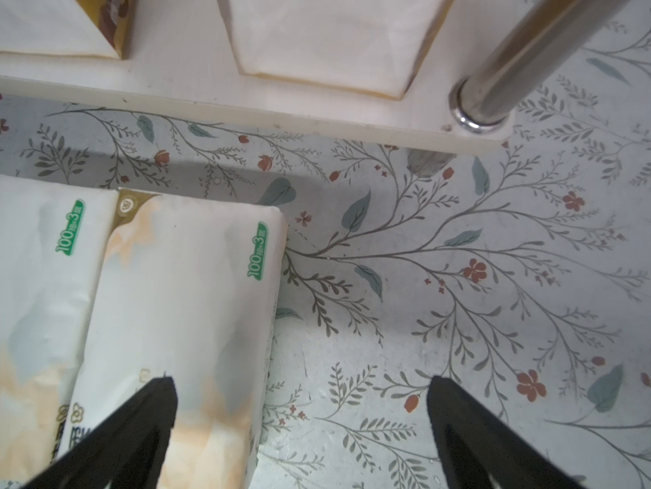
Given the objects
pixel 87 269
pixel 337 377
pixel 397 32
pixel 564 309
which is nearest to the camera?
pixel 397 32

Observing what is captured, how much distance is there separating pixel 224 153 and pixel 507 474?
213mm

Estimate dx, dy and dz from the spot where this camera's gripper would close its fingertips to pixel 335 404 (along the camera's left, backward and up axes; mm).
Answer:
(-14, -88, -50)

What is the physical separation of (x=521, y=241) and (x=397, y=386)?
0.13m

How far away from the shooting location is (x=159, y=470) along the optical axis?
8.4cm

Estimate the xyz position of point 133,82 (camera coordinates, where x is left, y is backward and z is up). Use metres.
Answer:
(0.102, -0.134, 0.080)

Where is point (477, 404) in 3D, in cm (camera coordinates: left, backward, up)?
(-4.3, -8.4, -4.3)

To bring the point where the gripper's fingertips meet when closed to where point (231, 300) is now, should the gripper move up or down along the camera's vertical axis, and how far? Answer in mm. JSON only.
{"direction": "up", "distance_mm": 23}

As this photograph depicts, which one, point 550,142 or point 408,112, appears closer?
point 408,112

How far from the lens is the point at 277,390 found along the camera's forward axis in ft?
0.60

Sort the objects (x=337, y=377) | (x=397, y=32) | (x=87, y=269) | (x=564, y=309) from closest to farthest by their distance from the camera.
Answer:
(x=397, y=32) < (x=87, y=269) < (x=337, y=377) < (x=564, y=309)

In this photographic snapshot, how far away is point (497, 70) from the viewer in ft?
0.41

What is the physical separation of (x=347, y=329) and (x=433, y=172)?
0.12 metres

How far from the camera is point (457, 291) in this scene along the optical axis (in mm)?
203

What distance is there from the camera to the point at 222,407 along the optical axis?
12.3 centimetres

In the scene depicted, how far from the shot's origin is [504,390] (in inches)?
7.70

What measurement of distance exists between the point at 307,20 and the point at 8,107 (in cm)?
26.0

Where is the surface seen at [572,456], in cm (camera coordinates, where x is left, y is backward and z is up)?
(-15.7, -19.3, -12.7)

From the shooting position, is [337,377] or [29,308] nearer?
[29,308]

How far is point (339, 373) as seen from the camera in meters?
0.19

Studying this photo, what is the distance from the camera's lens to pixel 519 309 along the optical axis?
0.671ft

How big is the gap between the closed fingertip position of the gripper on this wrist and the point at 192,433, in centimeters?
6.5

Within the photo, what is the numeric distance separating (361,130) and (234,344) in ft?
0.40

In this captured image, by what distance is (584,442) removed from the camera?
0.20 meters

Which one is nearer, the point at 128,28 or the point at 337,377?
the point at 128,28

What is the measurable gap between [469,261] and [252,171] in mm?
170

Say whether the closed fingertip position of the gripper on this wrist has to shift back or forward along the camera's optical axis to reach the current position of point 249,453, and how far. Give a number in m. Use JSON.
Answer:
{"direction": "forward", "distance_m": 0.034}
